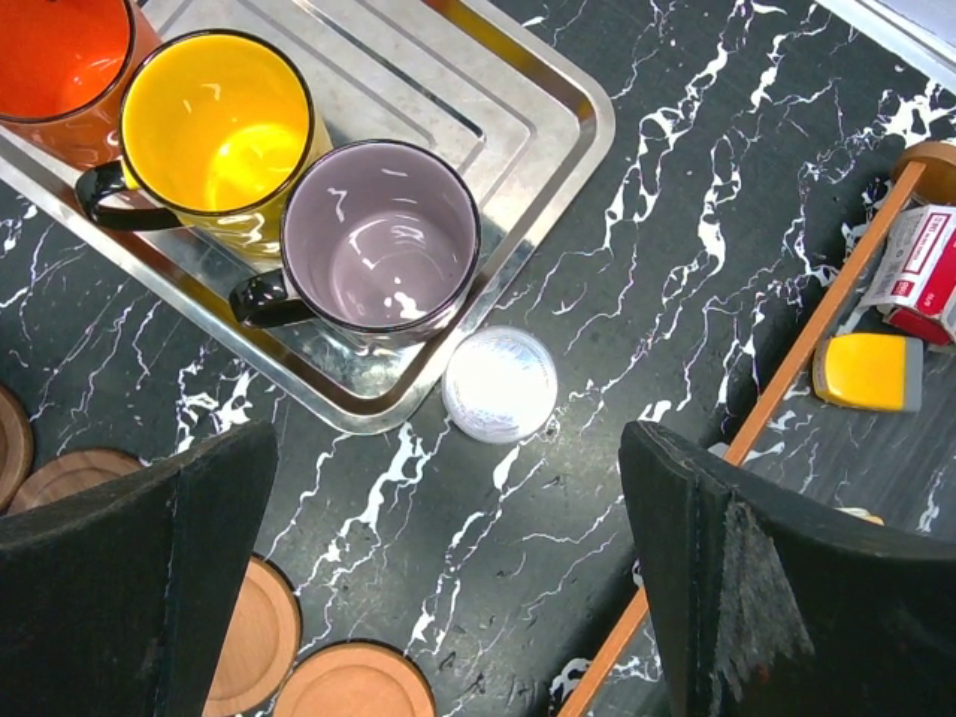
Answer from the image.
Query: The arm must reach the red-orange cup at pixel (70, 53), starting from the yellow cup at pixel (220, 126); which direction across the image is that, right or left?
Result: left
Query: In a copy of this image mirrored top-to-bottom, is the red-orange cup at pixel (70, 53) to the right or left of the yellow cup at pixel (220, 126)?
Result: left
